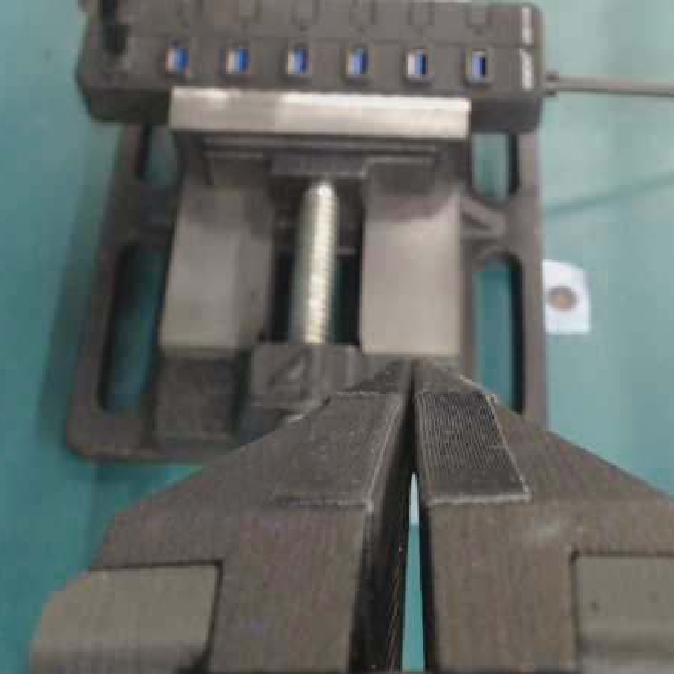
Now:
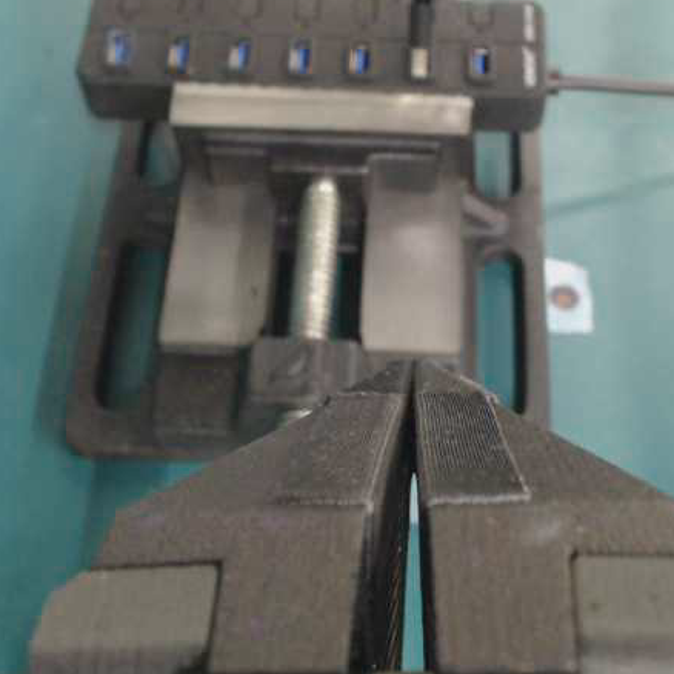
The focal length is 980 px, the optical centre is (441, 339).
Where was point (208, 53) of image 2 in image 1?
[207, 56]
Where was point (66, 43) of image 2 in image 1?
[65, 45]
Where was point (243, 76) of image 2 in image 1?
[242, 79]
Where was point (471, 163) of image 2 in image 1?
[469, 165]
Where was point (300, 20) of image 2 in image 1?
[298, 23]
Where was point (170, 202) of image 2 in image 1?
[169, 205]
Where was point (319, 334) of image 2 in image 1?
[318, 338]
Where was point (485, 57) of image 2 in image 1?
[483, 59]
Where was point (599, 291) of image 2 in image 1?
[597, 292]
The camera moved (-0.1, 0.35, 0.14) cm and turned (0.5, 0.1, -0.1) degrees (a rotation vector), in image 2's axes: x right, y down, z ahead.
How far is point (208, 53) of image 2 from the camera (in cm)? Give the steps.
Same point in image 1: (207, 56)
Lens distortion: small
Corrected for the turn = (207, 56) rotated by (-0.5, -0.1, 0.1) degrees = (206, 65)
Parallax in y = 65 - 53 = 12 px
Pixels from centre = 65 - 339 = -274 px
Depth = (focal length · move down - pixels from centre · move ahead) / parallax = (980 · 0.35 - (-274) · 0.14) / 12 = (343 - (-38.36)) / 12 = 381.36 / 12 = 31.8 cm
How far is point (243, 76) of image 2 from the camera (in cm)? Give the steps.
Same point in image 1: (242, 79)
Lens distortion: small
Corrected for the turn = (242, 79) rotated by (-0.5, -0.1, 0.1) degrees = (241, 88)
Parallax in y = 88 - 76 = 12 px
Pixels from centre = 88 - 339 = -251 px
Depth = (focal length · move down - pixels from centre · move ahead) / parallax = (980 · 0.35 - (-251) · 0.14) / 12 = (343 - (-35.14)) / 12 = 378.14 / 12 = 31.5 cm
